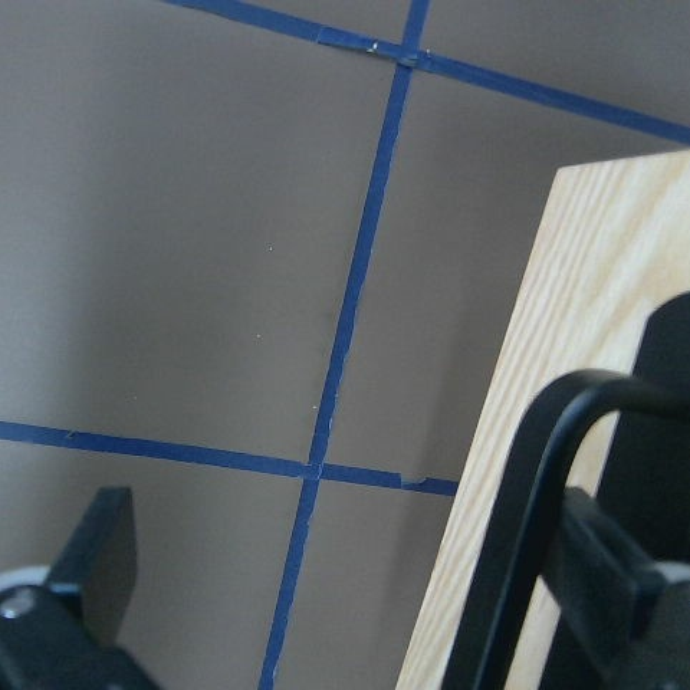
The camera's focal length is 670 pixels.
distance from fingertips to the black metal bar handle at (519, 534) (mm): 44
